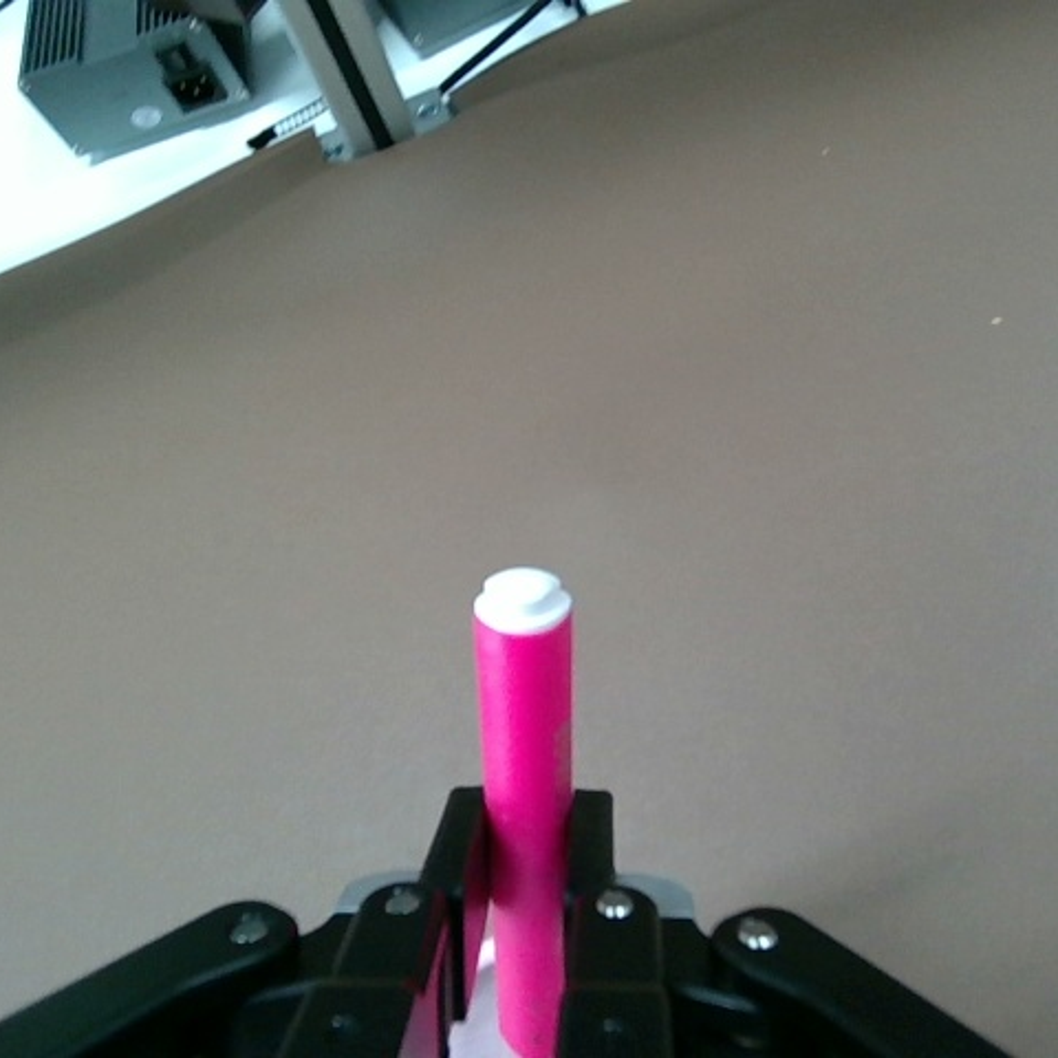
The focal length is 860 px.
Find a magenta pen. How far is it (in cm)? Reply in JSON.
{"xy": [525, 607], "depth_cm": 12.7}
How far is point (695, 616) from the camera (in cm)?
33.3
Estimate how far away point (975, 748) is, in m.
0.291
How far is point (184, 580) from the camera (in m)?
0.389
